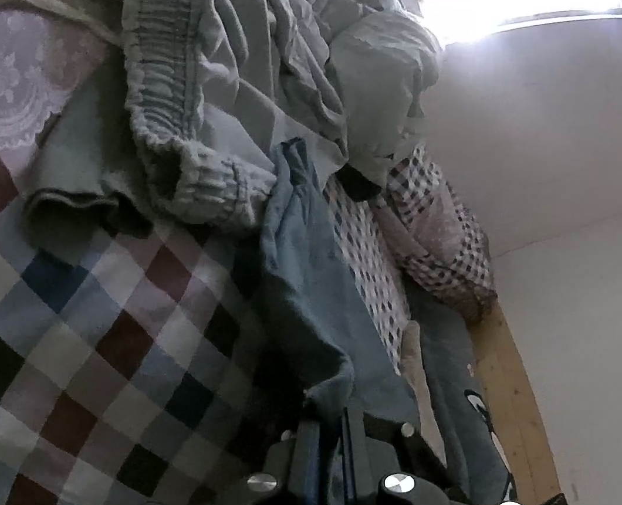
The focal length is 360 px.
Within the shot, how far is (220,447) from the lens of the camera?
17.5 centimetres

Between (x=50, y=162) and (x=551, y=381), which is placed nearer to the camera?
(x=50, y=162)

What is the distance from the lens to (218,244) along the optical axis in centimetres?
22.7

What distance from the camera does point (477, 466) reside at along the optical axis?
756 millimetres

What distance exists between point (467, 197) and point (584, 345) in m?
0.851

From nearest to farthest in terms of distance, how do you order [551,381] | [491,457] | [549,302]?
[491,457] → [551,381] → [549,302]

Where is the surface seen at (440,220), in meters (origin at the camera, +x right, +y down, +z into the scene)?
(0.420, -0.116, 1.131)

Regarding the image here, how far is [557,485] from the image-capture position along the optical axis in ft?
2.647

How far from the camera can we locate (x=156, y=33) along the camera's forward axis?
0.175 meters

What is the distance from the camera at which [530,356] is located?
4.097ft

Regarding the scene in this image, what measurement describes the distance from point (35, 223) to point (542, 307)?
1.746 m

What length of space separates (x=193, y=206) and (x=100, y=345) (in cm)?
8.3

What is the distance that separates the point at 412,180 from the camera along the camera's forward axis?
1.016m

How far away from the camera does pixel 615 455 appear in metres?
0.773

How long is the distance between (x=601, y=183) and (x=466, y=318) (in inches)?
44.22

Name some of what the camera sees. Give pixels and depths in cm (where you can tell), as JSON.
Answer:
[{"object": "blue garment", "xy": [304, 288]}, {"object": "small-check pillow", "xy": [448, 241], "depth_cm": 116.6}, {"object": "checked bedspread", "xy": [43, 359], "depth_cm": 11.2}, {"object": "pale green quilt", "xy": [383, 77], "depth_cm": 57.6}]

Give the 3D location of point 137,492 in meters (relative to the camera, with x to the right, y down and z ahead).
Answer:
(-0.092, 0.117, 0.138)

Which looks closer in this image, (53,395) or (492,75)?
(53,395)
